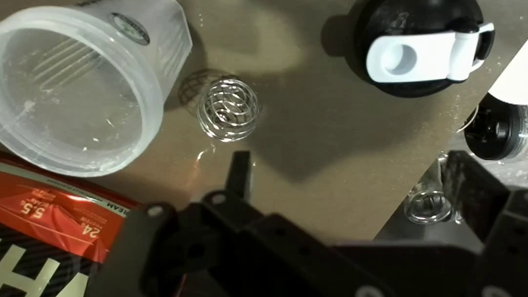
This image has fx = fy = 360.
Image-space vertical direction of the shaker relative to the ball: up or down? -> Up.
With respect to the ball, where is the shaker in depth from the camera: farther or closer? -> Closer.
Is the measured width of the ball below 9 centimetres? -> Yes.
